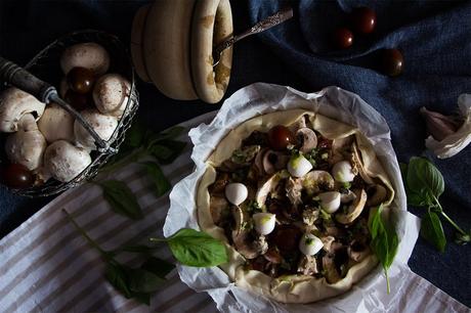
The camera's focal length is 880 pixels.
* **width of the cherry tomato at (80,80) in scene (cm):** 2.6
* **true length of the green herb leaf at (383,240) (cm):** 8.8
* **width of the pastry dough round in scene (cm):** 20.4
